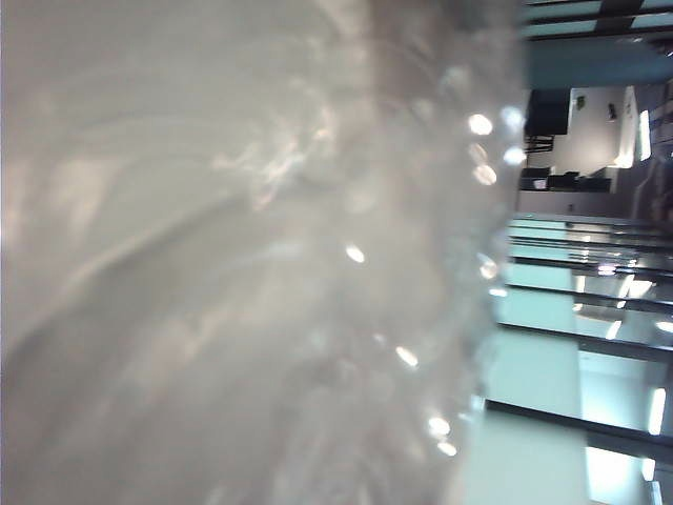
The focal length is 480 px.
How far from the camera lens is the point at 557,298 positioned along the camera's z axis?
3455 mm

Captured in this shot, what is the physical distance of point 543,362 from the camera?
2486 millimetres

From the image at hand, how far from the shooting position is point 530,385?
225.0 centimetres

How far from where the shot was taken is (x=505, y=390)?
220.0 centimetres

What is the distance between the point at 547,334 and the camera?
2.828 m

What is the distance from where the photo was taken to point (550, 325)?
2.957m
